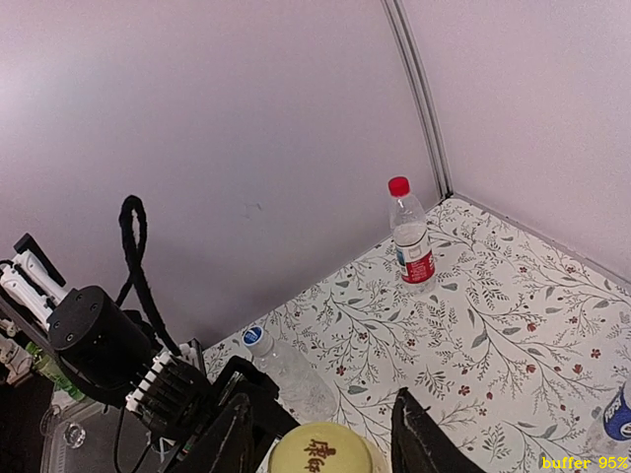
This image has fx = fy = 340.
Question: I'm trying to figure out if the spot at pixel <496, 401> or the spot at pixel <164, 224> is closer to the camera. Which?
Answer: the spot at pixel <496, 401>

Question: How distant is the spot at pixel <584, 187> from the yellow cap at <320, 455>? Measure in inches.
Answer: 23.3in

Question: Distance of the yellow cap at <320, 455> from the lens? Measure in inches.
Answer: 3.0in

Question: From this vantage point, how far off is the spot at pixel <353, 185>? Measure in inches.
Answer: 29.4in

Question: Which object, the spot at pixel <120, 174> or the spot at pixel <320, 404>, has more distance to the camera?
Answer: the spot at pixel <120, 174>

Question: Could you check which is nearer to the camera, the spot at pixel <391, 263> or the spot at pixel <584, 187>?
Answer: the spot at pixel <584, 187>

